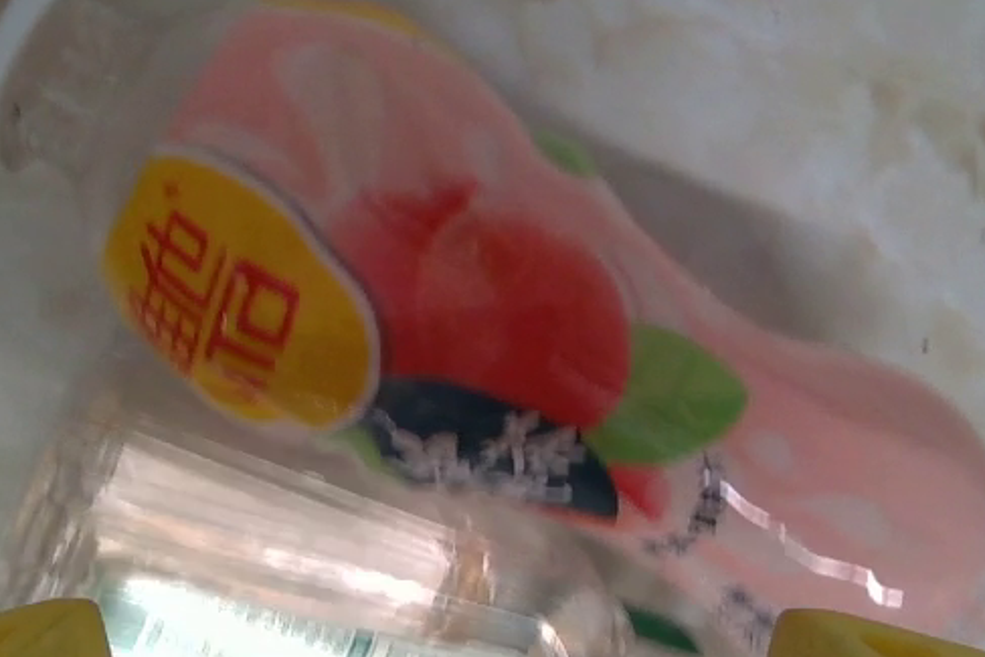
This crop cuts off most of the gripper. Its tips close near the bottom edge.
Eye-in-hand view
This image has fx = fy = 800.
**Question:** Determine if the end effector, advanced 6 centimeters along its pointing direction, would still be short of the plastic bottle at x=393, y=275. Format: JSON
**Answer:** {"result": false}

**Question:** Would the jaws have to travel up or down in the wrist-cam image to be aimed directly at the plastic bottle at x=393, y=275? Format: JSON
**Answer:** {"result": "up"}

